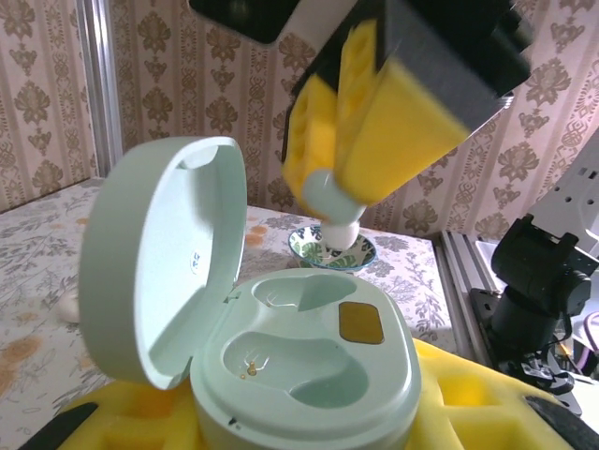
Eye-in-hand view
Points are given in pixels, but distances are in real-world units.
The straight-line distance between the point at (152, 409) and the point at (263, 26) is 153 millimeters.
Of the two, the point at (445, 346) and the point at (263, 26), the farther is the point at (445, 346).
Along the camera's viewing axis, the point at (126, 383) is 65 millimeters out.
